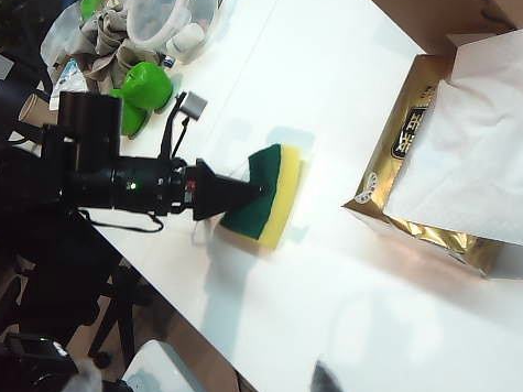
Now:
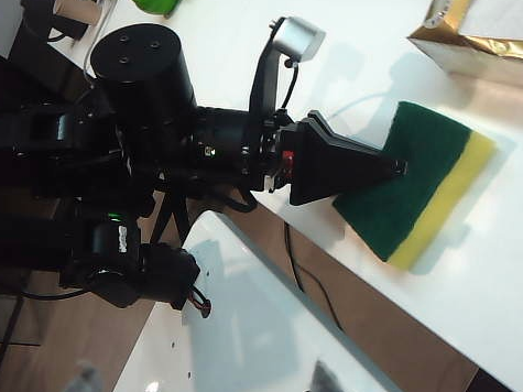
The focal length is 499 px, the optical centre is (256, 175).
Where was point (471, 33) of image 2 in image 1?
[394, 214]
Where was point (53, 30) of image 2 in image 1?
[15, 133]
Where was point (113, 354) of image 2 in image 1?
out of view
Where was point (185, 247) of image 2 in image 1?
[125, 378]
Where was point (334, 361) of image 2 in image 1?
out of view
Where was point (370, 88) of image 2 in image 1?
[312, 238]
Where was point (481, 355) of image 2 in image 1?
out of view
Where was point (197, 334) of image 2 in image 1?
out of view
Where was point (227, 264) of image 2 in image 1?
out of view
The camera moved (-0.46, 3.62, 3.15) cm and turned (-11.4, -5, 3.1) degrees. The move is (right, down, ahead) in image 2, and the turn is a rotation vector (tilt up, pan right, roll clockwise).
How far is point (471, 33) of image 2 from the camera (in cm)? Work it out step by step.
In image 1: (394, 214)
Lens distortion: small
Without the rotation = (394, 214) rotated by (11.4, 5, -3.1) degrees = (442, 105)
Shift in y = 105 − 33 = 72 px
Pixels from centre = 105 − 175 = -70 px
Depth = (focal length × move down − pixels from centre × move ahead) ÷ shift = (499 × 3.62 − (-70) × 3.15) ÷ 72 = (1806.38 − (-220.5)) ÷ 72 = 2026.88 ÷ 72 = 28.2 cm
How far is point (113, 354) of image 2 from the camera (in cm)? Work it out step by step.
In image 1: out of view, so can't triangulate
Estimated depth ≈ 263.3 cm
